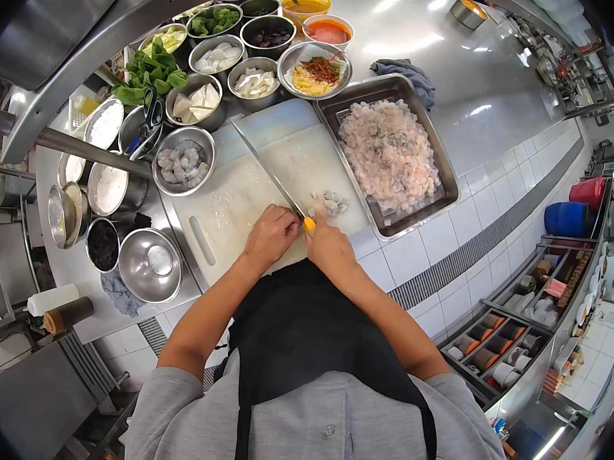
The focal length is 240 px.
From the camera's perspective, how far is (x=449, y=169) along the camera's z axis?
0.543 meters

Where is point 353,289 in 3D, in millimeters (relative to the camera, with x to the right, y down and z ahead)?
(76, 97, 376)

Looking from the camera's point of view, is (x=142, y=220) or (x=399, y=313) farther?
(x=142, y=220)

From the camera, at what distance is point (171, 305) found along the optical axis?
1.754 feet

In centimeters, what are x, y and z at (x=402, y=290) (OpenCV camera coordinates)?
(80.4, 50.5, 182.8)

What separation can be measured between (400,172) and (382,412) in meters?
0.474

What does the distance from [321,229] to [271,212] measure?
0.101 m

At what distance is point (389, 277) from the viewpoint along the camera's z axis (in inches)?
60.94

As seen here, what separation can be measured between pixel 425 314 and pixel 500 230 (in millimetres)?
1175

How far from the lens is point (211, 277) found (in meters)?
0.494

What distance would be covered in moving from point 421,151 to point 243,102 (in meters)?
0.459

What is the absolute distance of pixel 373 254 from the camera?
164.8cm

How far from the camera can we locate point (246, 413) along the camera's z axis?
168 millimetres

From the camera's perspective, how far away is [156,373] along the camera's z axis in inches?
9.14

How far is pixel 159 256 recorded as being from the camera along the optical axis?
0.502 m

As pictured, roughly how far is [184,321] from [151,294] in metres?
0.173

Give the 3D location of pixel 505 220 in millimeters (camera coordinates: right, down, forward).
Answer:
(1979, -101, 1716)

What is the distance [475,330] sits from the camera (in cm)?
131.7

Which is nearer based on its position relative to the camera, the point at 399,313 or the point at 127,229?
the point at 399,313

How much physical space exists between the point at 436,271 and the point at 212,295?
6.646 ft
